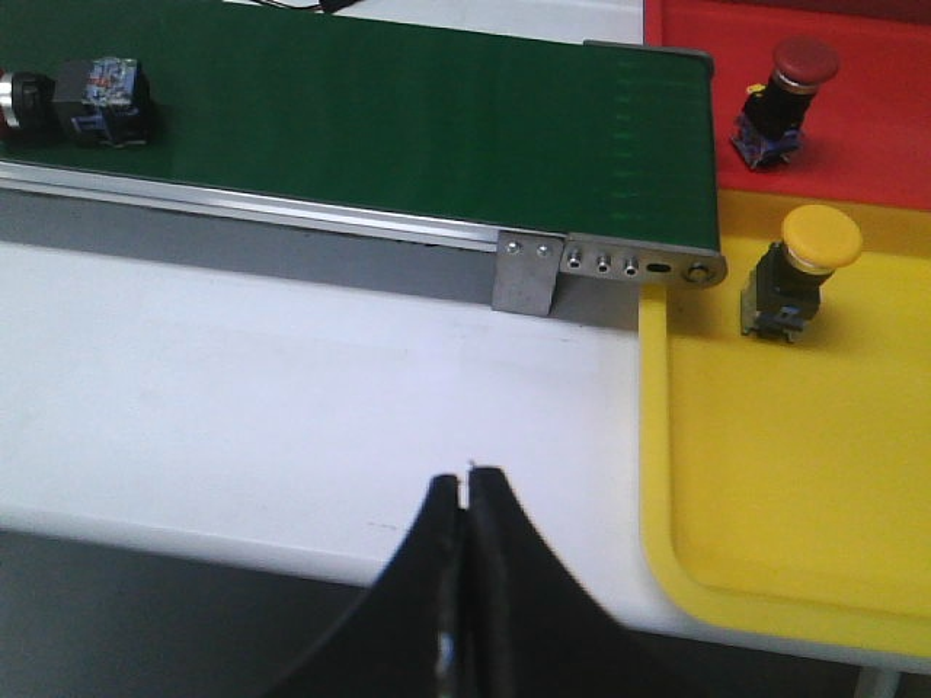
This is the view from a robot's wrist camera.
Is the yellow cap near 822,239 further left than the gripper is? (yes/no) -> No
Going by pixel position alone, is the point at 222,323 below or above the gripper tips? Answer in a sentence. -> The point at 222,323 appears above the gripper tips in the picture.
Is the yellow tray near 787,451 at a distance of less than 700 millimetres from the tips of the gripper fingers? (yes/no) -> Yes
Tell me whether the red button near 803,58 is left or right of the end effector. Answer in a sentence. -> For alignment with the red button near 803,58, the direction of travel is right.
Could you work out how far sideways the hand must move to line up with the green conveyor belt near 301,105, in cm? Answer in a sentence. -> The horizontal offset in the image from the tool tip to the green conveyor belt near 301,105 is 9.3 centimetres left.
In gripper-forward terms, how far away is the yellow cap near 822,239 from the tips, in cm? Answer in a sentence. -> Measured along the approach axis, the fingertips are short of the yellow cap near 822,239 by 24.1 centimetres.
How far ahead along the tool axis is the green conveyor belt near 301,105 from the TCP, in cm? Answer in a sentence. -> The forward offset of the green conveyor belt near 301,105 from the gripper's fingertips along the gripper's axis is 31.9 centimetres.
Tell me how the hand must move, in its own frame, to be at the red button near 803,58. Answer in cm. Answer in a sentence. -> In the end effector's own frame, reaching the red button near 803,58 takes a move of 19.2 centimetres right, 7.2 centimetres up and 34.9 centimetres forward.
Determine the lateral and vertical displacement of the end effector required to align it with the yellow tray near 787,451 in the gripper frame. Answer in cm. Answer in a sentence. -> In the gripper's frame, pointing the fingers straight at the yellow tray near 787,451 calls for a shift of 16.1 centimetres right and 11.4 centimetres down.
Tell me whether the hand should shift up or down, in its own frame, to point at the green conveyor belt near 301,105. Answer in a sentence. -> In the gripper's frame, pointing straight at the green conveyor belt near 301,105 requires the gripper to move up.
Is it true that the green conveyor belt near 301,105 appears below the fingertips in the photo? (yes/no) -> No.
